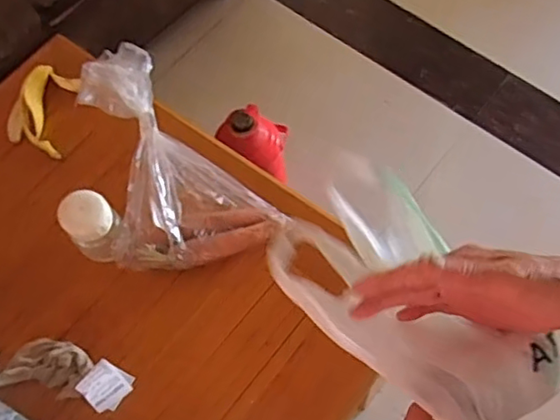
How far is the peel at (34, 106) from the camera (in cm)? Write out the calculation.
Endpoints: (52, 66), (31, 145)
Actual span ≈ 13.9 cm
Span in pixels = √((52 - 31)² + (145 - 66)²) = 82 px
Focal length ≈ 590 px
Distance = focal length · actual span / span in pixels = 590 · 13.9 / 82 = 100.0 cm
